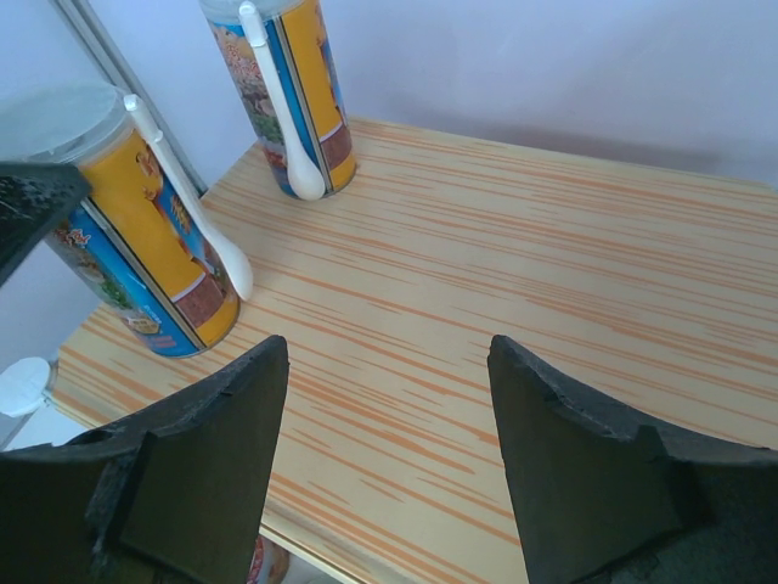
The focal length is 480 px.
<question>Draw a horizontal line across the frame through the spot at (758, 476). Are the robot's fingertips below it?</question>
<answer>No</answer>
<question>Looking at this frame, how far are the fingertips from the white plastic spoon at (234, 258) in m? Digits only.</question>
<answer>0.155</answer>
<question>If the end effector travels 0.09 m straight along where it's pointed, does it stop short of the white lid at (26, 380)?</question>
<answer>No</answer>
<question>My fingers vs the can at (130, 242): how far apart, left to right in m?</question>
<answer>0.118 to the left</answer>
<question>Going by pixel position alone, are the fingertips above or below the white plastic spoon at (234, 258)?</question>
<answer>Below</answer>
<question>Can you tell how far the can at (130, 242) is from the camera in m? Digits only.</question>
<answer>0.216</answer>
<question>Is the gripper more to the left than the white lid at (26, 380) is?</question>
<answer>No</answer>
